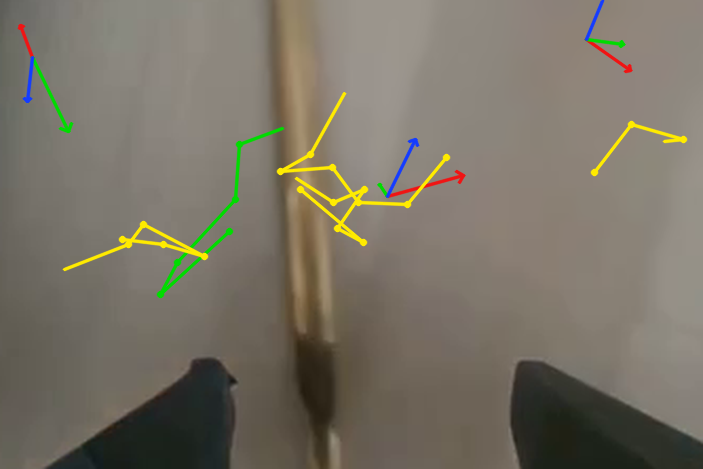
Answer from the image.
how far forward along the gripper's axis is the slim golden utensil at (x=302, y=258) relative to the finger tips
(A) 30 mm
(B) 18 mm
(B) 18 mm
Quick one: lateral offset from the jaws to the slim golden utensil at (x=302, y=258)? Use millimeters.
left by 11 mm
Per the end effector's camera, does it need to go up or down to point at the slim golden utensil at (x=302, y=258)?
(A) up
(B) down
(A) up
